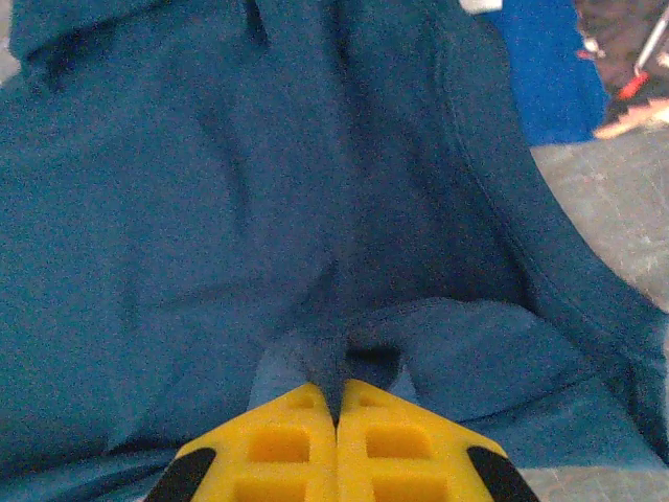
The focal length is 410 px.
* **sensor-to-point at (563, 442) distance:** 20.2 centimetres
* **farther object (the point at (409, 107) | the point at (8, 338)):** The point at (8, 338)
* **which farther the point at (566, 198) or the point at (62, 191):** The point at (62, 191)
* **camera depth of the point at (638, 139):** 17.1 centimetres
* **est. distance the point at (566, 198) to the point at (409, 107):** 8.3 centimetres
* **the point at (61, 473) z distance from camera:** 31.0 centimetres
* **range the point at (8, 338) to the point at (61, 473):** 11.1 centimetres
